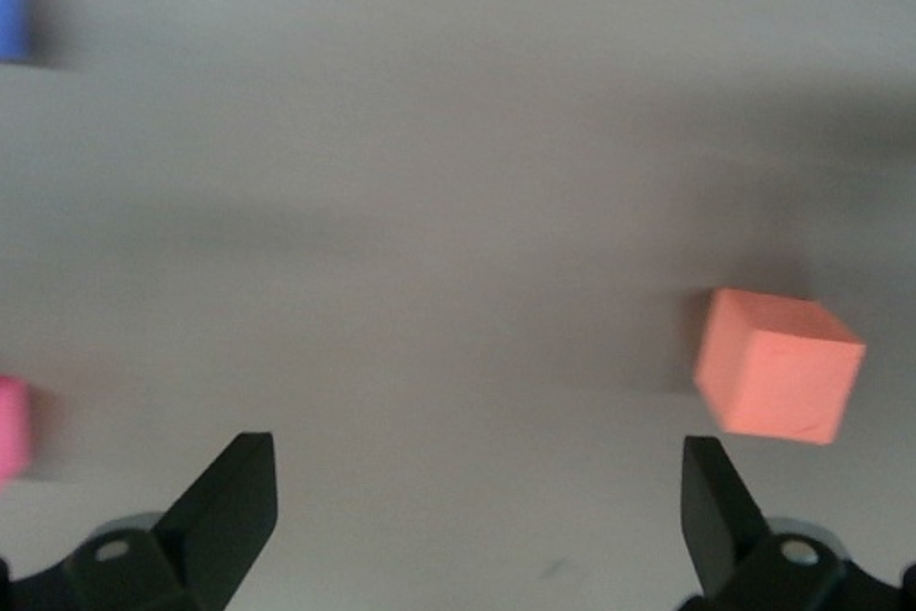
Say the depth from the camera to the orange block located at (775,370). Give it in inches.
14.4 in.

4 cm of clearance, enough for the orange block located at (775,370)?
No.

